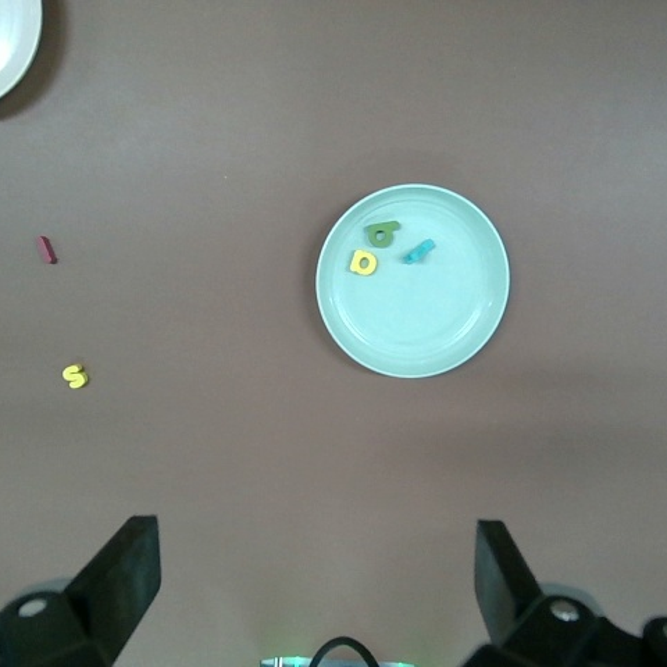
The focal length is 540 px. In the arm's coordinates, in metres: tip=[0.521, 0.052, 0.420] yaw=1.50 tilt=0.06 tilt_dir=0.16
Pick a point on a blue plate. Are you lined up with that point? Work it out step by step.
Blue plate: at (407, 320)
Going straight down, the gripper lands at: (337, 324)
Offset right in the image: about 0.075 m
Offset up in the image: about 0.001 m
Image right, in the arm's axes = (cos(yaw), sin(yaw)) = (cos(1.50), sin(1.50)) = (0.071, 0.997)
Image up, in the arm's axes = (-sin(yaw), cos(yaw)) = (-0.997, 0.071)
Move = offset right * image right + offset up * image up = 0.075 * (0.071, 0.997) + 0.001 * (-0.997, 0.071) = (0.004, 0.075) m
Goal = tip + move = (0.521, 0.052) + (0.004, 0.075) = (0.525, 0.127) m
Length of the move = sqrt(0.004^2 + 0.075^2) = 0.075 m
Lined up (within 0.02 m)? 0.075 >= 0.02, so no
